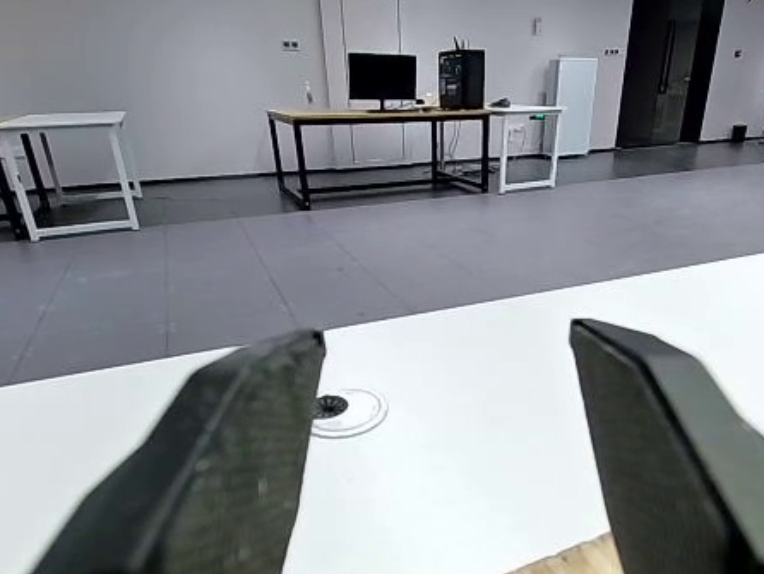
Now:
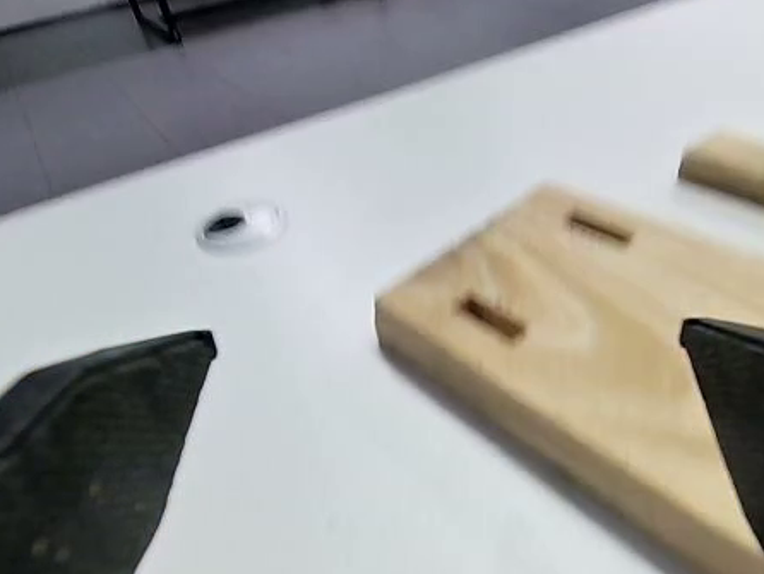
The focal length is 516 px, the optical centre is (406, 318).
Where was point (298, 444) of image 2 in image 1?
out of view
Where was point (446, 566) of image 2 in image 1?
out of view
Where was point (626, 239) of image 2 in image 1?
hidden
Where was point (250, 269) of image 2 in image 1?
[344, 459]
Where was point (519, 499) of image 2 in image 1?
out of view
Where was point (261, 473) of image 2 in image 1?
out of view
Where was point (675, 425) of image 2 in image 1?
out of view
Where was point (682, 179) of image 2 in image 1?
out of view
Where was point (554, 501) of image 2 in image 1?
out of view
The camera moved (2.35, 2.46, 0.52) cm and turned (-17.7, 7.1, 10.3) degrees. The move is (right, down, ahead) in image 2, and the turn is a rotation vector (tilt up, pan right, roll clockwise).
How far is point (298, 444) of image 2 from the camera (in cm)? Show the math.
In image 1: out of view, so can't triangulate
Depth by eye ≈ 21.0 cm
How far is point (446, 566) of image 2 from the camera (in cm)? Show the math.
In image 1: out of view, so can't triangulate
Depth by eye ≈ 17.1 cm
